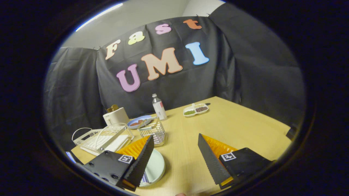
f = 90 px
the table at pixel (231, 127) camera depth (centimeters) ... 27.0
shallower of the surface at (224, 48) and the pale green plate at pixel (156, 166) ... pale green plate at pixel (156, 166)
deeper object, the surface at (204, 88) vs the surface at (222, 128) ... surface at (204, 88)
